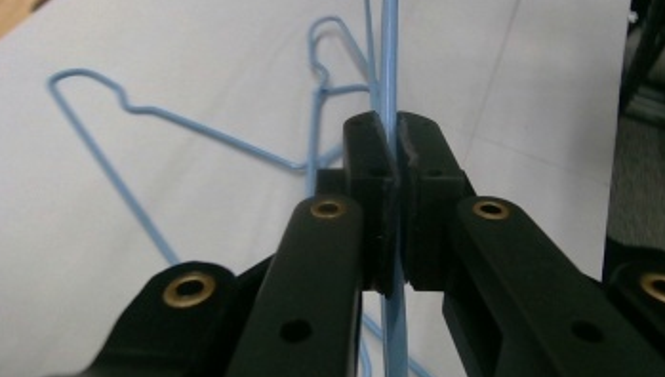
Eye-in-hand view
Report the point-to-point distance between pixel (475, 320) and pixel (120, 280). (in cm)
24.1 cm.
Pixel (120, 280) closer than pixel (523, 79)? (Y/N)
Y.
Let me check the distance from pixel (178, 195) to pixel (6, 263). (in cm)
10.5 cm.
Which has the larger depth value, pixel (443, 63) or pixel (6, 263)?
Pixel (443, 63).
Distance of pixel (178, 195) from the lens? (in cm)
28.7 cm.
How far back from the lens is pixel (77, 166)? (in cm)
29.6 cm.
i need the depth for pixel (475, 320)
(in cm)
7.4 cm.
